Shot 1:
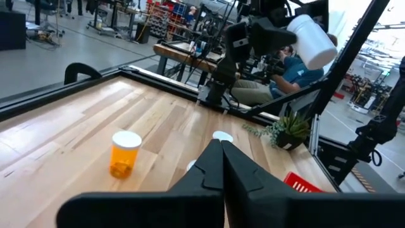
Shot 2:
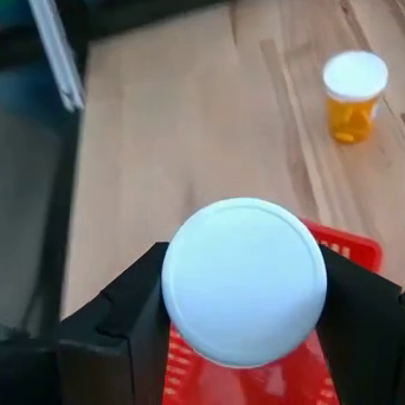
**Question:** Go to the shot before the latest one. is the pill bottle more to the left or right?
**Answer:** left

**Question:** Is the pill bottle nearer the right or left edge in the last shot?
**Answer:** right

